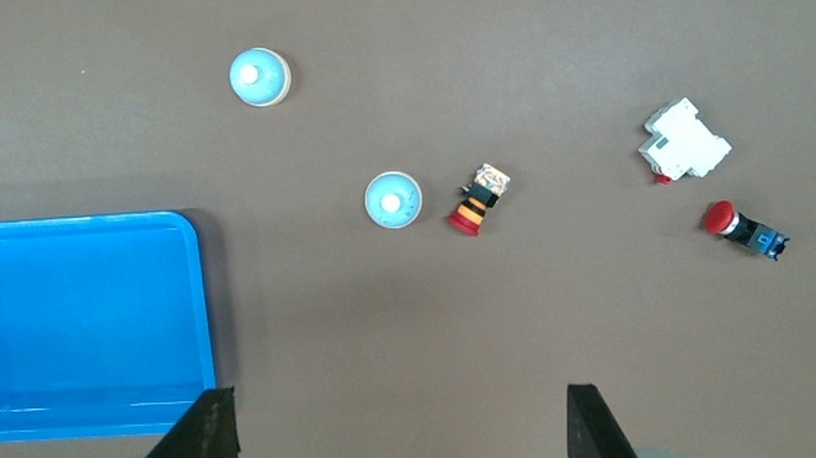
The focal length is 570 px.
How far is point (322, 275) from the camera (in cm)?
65.7
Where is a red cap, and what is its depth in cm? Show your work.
Position in the image: (720, 214)
Opposite edges: (707, 230), (732, 204)
Span in the image = sqrt((732 - 707)^2 + (230 - 204)^2) = 36 px
Actual span: about 3.7 cm
Depth = focal length * actual span / span in the image = 570 * 3.7 / 36 = 58.6 cm
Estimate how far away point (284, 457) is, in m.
0.684
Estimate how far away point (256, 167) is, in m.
0.649
